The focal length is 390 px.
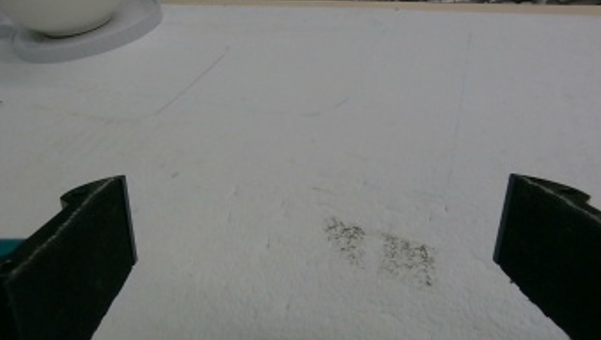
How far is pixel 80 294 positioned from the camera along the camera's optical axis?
0.065 metres

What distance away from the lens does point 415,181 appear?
206mm

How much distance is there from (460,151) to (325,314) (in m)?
0.124

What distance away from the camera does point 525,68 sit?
0.282 m

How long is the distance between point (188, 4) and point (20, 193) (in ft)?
1.104

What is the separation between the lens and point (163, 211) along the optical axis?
0.203 meters

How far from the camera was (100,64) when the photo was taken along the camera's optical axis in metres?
0.358

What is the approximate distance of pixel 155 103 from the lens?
0.291m

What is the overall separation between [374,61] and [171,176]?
18.4cm

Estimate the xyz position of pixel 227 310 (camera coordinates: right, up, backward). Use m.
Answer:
(-0.030, -0.059, -0.157)

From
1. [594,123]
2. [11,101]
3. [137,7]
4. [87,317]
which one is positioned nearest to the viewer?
[87,317]

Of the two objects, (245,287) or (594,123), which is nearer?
(245,287)

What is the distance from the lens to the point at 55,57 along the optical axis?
1.221ft

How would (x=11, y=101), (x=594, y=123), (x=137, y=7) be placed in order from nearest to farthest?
(x=594, y=123) → (x=11, y=101) → (x=137, y=7)

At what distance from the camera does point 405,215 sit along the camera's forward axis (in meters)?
0.189

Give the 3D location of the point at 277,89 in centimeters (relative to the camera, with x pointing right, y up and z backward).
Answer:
(-1.8, 6.1, -29.1)

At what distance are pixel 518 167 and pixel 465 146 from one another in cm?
2.9

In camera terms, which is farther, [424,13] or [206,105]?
[424,13]

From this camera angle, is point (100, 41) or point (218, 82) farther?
point (100, 41)

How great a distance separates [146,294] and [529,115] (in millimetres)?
234

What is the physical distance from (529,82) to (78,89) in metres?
0.350

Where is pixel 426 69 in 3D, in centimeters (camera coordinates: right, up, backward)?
(9.2, 7.4, -29.2)

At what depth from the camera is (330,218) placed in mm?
191
